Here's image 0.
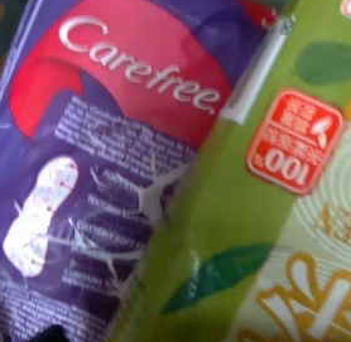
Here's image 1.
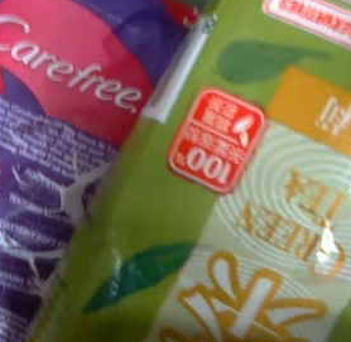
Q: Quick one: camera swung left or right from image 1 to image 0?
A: left
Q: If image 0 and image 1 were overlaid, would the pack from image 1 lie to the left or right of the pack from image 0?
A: left
